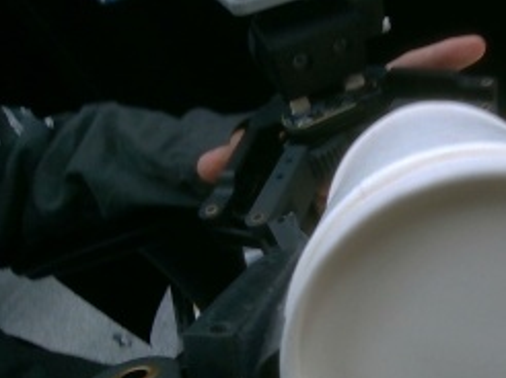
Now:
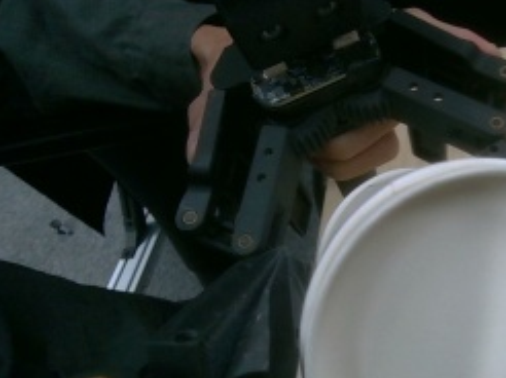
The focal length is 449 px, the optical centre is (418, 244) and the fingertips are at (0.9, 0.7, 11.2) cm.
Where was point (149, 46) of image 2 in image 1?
[194, 152]
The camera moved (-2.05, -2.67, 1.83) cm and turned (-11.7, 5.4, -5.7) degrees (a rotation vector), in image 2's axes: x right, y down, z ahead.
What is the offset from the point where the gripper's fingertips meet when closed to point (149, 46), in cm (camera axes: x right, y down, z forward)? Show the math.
In image 1: (194, 152)
Lens distortion: small
Corrected for the turn = (194, 152) rotated by (11.7, -5.4, 5.7) degrees = (136, 15)
Shift in y = 15 - 46 = -31 px
Pixels from centre = 15 - 244 = -229 px
Depth = (focal length * move down - pixels from centre * move ahead) / shift = (449 * (-2.67) - (-229) * 1.83) / (-31) = (-1198.83 - (-419.07)) / (-31) = -779.76 / (-31) = 25.2 cm
Right of the camera: about -15.3 cm
Down from the camera: about -11.3 cm
Offset = (right, down, depth) - fingertips = (-15.3, -11.3, 25.2) - (0.9, 0.7, 11.2) = (-16.2, -12.0, 14.0) cm
Between the fingers? no
